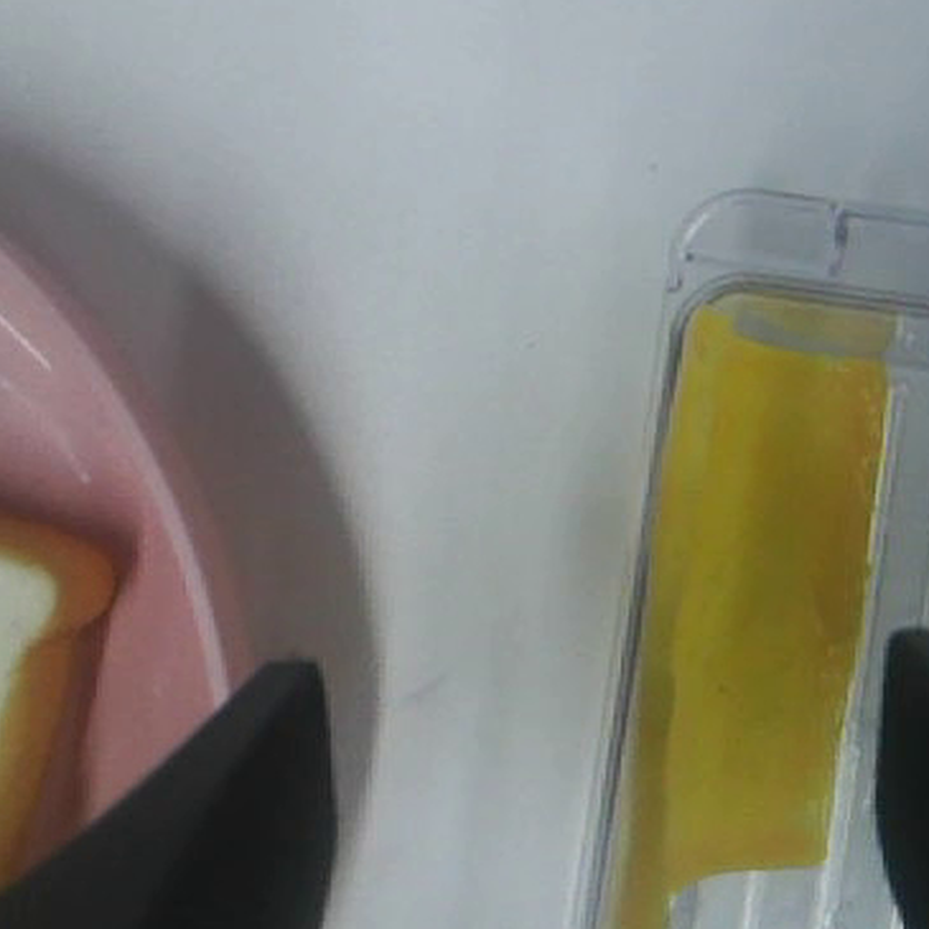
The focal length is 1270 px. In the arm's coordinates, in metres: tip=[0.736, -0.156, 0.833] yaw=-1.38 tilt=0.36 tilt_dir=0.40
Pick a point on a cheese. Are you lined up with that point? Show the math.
Cheese: pixel (747, 581)
Spot straight below the gripper: (611, 594)
Error right in the image ≈ 0.020 m
Error up in the image ≈ 0.004 m
Image right, in the arm's axes = (cos(yaw), sin(yaw)) = (cos(-1.38), sin(-1.38)) = (0.190, -0.982)
Image up, in the arm's axes = (-sin(yaw), cos(yaw)) = (0.982, 0.190)
Move = error right · image right + error up · image up = 0.020 · (0.190, -0.982) + 0.004 · (0.982, 0.190) = (0.008, -0.019) m
New position = tip + move = (0.736, -0.156) + (0.008, -0.019) = (0.744, -0.175) m
Length of the move = √(0.008² + (-0.019)²) = 0.021 m
Lined up (within 0.02 m)? 0.021 ≥ 0.02, so no
